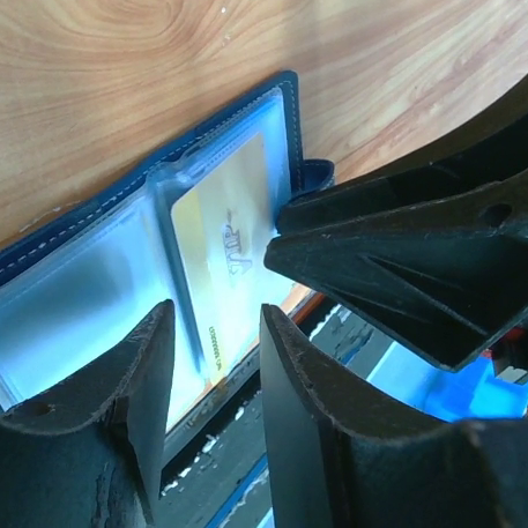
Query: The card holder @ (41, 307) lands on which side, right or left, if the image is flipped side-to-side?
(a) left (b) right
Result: (b) right
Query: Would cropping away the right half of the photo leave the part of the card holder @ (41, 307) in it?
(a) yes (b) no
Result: (a) yes
